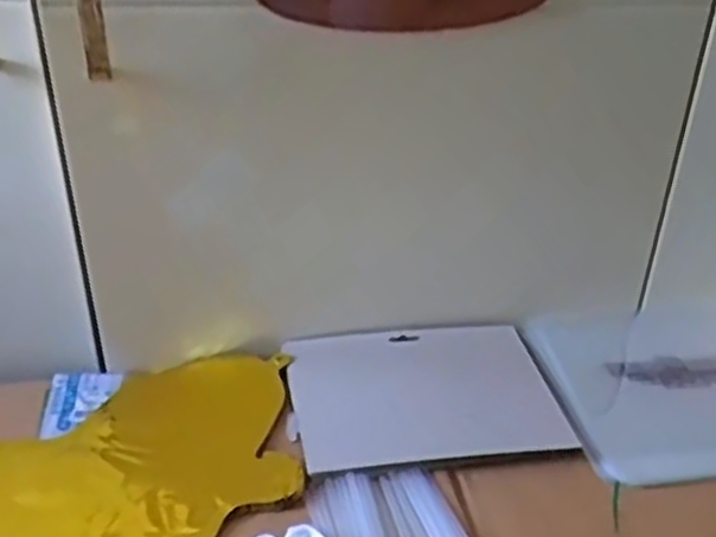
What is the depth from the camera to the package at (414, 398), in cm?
66.7
